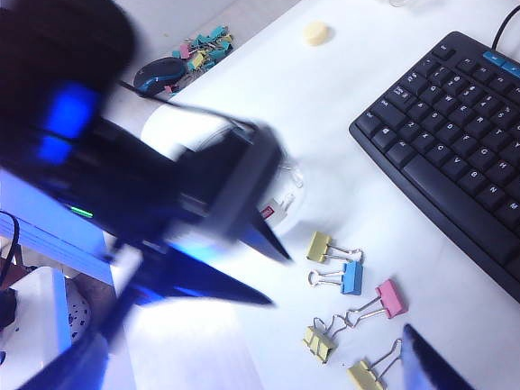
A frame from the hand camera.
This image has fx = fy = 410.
width of the yellow clip located at (x=317, y=340)	0.7 inches.
the yellow clip located at (x=317, y=340) longest visible dimension	1.0 inches.
